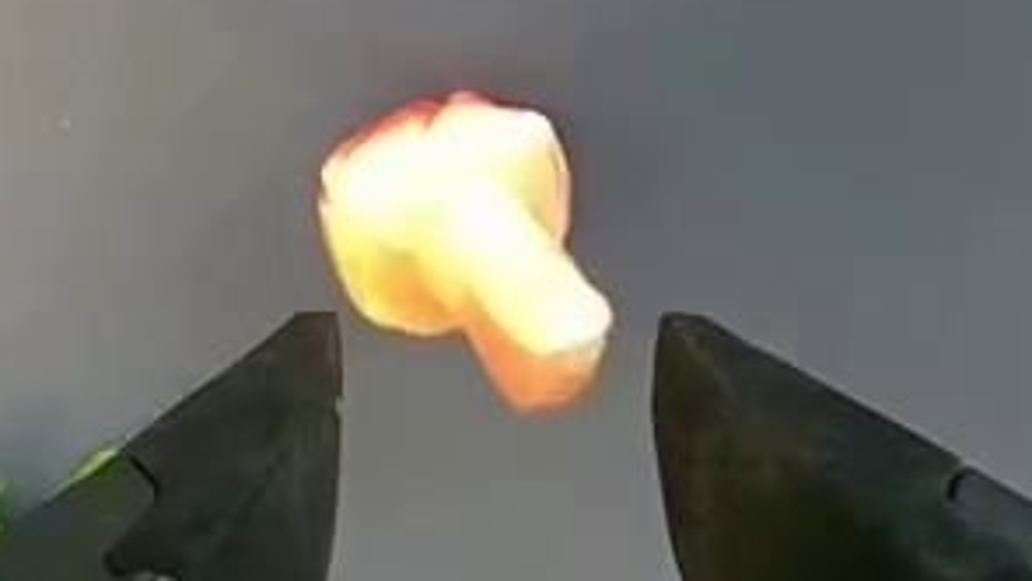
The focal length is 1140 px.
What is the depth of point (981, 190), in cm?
12.3
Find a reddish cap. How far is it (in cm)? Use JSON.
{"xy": [453, 239], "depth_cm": 11.5}
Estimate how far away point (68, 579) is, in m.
0.061
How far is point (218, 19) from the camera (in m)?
0.126
